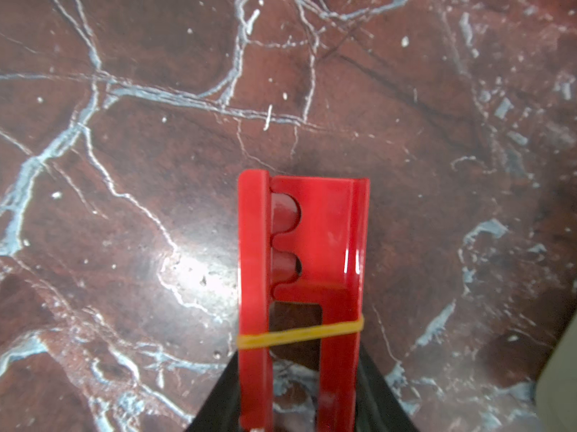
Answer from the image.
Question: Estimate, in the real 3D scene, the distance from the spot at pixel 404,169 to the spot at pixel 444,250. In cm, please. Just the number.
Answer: 3.4

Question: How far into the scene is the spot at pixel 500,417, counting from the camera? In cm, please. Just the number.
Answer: 9.6

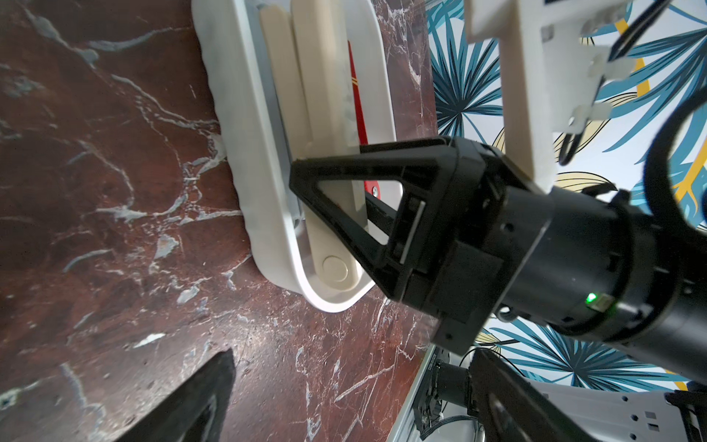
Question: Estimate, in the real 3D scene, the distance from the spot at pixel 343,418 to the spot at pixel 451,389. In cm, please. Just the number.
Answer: 28.7

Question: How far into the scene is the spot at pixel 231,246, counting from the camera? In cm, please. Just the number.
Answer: 18.1

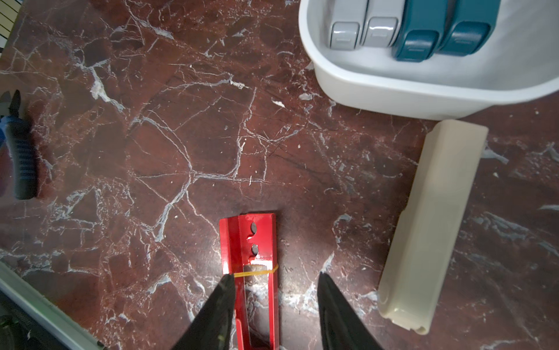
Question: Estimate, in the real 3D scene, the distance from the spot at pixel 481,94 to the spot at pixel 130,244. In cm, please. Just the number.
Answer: 33.0

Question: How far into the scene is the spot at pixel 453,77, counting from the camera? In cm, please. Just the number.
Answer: 17.2

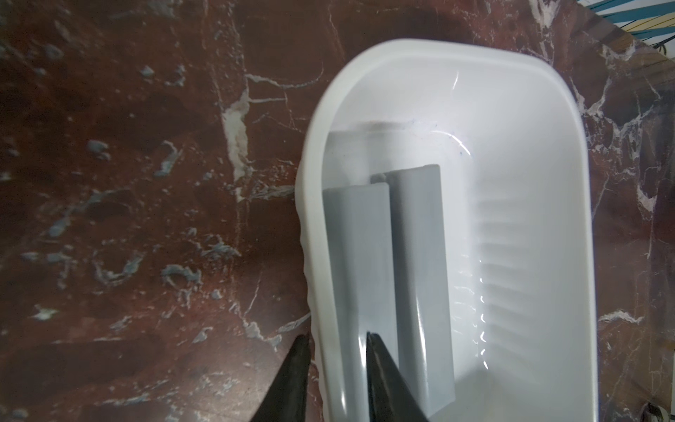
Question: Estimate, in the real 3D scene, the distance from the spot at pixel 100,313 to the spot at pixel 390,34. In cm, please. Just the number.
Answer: 21.3

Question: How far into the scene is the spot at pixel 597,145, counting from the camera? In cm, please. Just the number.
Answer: 26.7

